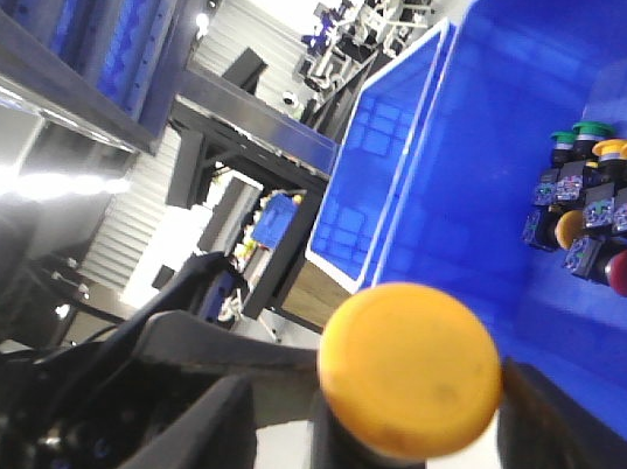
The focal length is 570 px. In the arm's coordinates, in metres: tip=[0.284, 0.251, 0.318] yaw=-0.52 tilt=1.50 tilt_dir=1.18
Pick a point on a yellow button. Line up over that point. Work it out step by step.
Yellow button: at (410, 376)
Going straight down, the gripper lands at: (375, 411)
Gap right in the image ~ 0.013 m
Gap up in the image ~ -0.003 m
Image right, in the arm's axes = (cos(yaw), sin(yaw)) = (cos(-0.52), sin(-0.52)) = (0.868, -0.497)
Image up, in the arm's axes = (-sin(yaw), cos(yaw)) = (0.497, 0.868)
Move = gap right * image right + gap up * image up = 0.013 * (0.868, -0.497) + (-0.003) * (0.497, 0.868) = (0.010, -0.009) m
New position = tip + move = (0.284, 0.251) + (0.010, -0.009) = (0.294, 0.242) m
Length of the move = sqrt(0.010**2 + (-0.009)**2) = 0.013 m
Already lined up (within 0.02 m)? 0.013 < 0.02, so yes
